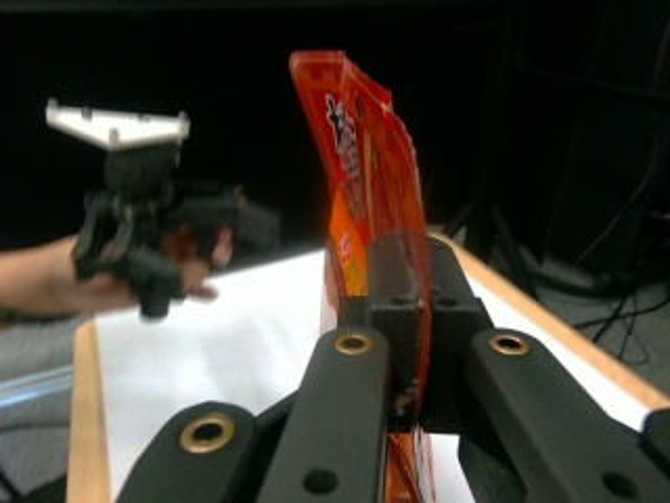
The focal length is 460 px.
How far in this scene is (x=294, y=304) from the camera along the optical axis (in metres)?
0.62

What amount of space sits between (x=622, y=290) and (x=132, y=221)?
1786mm

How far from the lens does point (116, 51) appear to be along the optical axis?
3.377 ft

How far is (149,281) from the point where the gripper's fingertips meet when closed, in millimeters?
211

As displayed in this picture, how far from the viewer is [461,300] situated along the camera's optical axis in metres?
0.08

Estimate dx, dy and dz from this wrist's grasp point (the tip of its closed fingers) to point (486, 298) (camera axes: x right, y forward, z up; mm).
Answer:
(201, 521, -58)

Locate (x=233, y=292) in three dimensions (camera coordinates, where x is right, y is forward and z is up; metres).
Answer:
(-0.142, 0.650, -0.058)

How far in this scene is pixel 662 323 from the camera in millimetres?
1495

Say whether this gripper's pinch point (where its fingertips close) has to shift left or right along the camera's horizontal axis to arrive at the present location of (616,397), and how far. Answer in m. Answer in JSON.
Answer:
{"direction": "right", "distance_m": 0.288}

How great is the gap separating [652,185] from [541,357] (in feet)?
5.35

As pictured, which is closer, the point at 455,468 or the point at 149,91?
the point at 455,468

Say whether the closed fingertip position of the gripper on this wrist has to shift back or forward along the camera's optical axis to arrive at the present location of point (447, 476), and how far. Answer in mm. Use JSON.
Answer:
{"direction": "forward", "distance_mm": 290}

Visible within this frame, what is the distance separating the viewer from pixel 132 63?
1.05 meters

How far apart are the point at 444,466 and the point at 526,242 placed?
1390 millimetres

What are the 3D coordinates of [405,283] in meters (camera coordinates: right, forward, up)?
(0.013, 0.086, -0.006)

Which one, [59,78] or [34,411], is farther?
[34,411]

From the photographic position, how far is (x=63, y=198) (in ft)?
3.66

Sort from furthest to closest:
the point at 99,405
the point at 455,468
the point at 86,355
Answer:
the point at 86,355 → the point at 99,405 → the point at 455,468

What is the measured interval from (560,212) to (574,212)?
46 millimetres

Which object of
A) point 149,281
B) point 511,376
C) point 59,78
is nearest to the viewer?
point 511,376

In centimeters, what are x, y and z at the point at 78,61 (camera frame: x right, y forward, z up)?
(-55.6, 101.1, 41.2)

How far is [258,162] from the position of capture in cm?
128.0

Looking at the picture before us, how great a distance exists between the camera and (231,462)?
0.172 feet

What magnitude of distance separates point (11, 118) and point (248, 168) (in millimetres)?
532

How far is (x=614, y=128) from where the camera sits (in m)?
1.33

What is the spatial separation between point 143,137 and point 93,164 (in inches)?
36.74

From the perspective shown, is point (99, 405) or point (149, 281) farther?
point (99, 405)
